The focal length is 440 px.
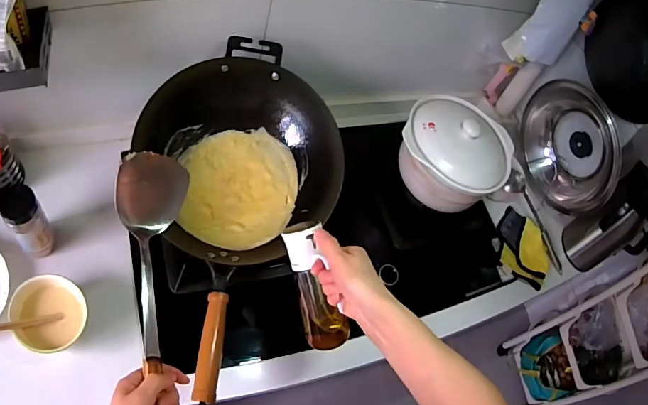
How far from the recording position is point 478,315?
0.906m

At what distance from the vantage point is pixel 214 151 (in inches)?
29.50

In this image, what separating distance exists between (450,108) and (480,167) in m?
0.128

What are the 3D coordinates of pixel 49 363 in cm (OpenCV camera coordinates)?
(-40.6, 26.4, 54.9)

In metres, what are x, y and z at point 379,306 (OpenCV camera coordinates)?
(0.063, 0.112, 0.468)

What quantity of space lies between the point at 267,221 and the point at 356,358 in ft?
0.917

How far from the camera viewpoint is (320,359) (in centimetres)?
72.1

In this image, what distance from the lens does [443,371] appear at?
0.420 m

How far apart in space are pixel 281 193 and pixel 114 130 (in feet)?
1.176

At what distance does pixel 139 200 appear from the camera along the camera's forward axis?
1.496 feet

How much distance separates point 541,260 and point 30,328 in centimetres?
103.1

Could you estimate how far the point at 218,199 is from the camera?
2.420 feet

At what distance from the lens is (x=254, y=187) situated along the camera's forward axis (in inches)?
30.40

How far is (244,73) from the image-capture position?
696 mm

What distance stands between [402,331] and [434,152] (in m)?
0.404

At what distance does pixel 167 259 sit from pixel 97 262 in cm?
12.1

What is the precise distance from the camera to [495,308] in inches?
35.67

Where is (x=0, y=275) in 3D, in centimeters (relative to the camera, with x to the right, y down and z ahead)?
(-54.3, 14.0, 59.5)
